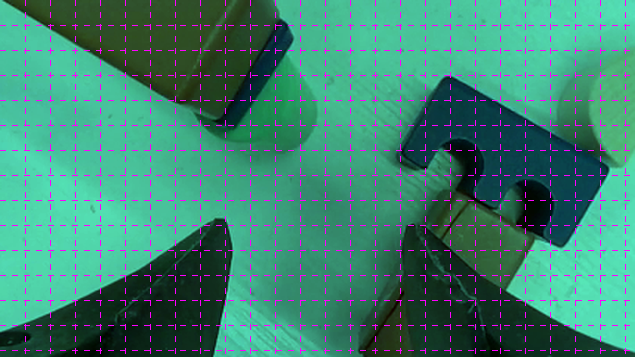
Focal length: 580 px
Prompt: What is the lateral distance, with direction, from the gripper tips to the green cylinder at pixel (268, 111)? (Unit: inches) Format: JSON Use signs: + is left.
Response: {"left_in": 0.5}

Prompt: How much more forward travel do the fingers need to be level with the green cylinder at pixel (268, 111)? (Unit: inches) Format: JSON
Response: {"result_in": 1.0}

